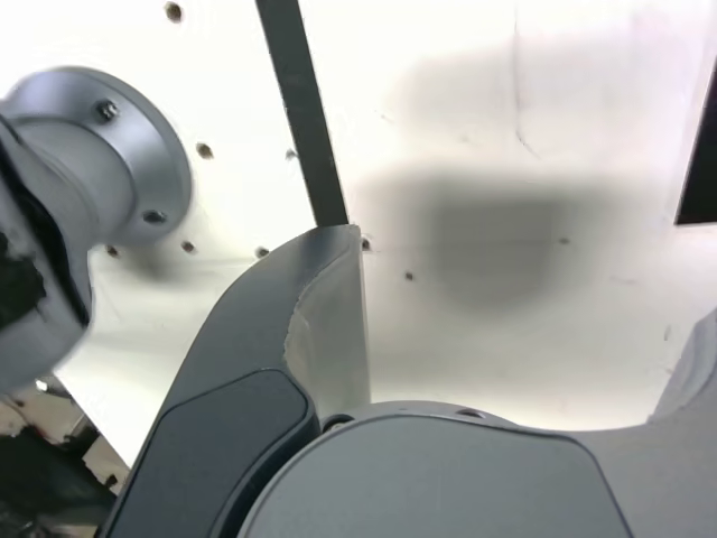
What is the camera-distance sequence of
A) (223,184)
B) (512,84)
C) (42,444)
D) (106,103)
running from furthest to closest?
1. (42,444)
2. (223,184)
3. (106,103)
4. (512,84)

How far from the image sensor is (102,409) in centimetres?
41.4

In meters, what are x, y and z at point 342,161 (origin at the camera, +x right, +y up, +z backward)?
(-0.007, 0.057, -0.233)

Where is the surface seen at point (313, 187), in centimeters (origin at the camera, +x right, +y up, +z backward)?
(-2.3, 4.6, -24.4)

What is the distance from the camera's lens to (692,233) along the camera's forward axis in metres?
0.224

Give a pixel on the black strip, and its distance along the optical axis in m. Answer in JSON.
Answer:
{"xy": [301, 113], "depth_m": 0.221}

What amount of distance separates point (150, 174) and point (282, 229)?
0.078m

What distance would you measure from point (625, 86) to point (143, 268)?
29.7cm

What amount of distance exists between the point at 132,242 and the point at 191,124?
0.281ft

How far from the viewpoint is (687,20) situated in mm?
175

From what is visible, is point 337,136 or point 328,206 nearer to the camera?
point 337,136

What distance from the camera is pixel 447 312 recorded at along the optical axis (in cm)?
27.9

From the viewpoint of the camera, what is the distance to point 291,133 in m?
0.228

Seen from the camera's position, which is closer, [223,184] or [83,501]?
[223,184]

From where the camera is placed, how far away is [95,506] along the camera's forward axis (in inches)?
51.08

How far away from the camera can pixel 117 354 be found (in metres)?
0.361

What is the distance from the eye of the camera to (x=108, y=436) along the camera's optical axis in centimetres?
44.3

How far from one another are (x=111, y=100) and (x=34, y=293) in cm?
10.3
